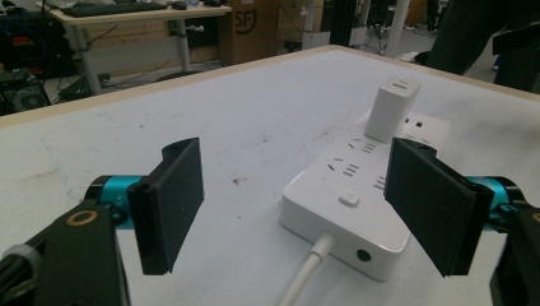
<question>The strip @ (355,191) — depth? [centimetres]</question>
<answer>Roughly 20.3 cm</answer>
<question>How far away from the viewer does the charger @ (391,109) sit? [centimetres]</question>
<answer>Roughly 24.6 cm</answer>
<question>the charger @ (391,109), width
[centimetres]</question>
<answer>Roughly 3.0 cm</answer>
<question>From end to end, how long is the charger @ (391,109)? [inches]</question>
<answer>Roughly 2.5 in</answer>
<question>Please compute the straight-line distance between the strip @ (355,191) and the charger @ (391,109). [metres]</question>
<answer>Roughly 0.092 m</answer>
